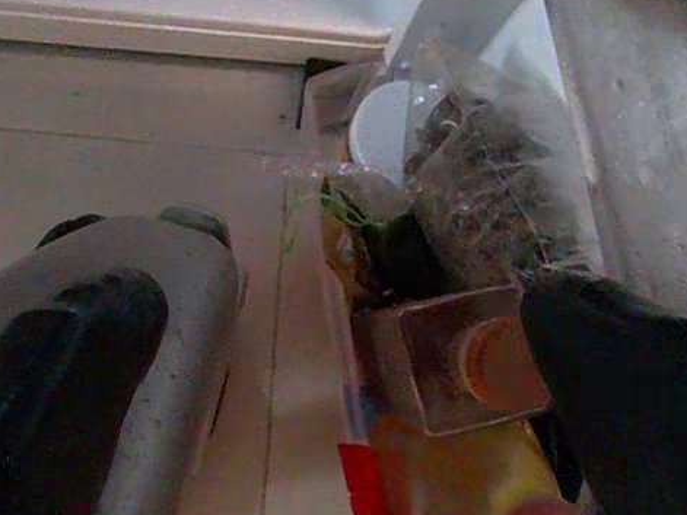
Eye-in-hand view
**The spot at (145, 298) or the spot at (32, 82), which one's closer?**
spot at (145, 298)

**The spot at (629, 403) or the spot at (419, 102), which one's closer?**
spot at (629, 403)

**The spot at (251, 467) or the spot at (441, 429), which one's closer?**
spot at (441, 429)

